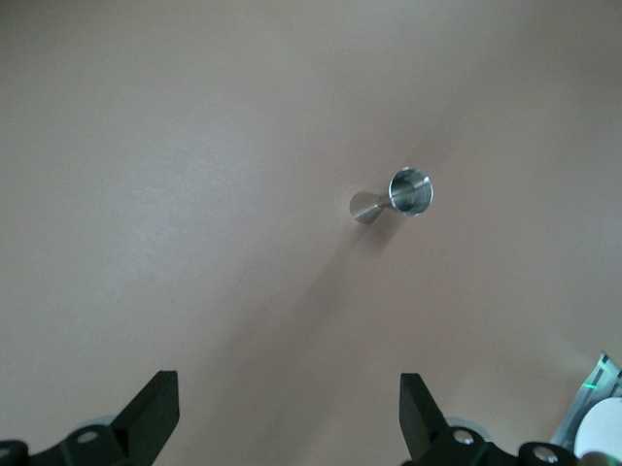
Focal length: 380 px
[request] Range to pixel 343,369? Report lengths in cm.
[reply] ~45.7 cm
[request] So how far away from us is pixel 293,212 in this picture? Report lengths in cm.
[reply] ~45.2 cm
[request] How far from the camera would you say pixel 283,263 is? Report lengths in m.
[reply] ~0.445 m
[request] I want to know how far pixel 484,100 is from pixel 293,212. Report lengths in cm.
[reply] ~33.1 cm
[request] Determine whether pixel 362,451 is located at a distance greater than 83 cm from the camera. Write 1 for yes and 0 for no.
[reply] 0
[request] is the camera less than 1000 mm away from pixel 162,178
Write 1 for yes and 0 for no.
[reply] 1
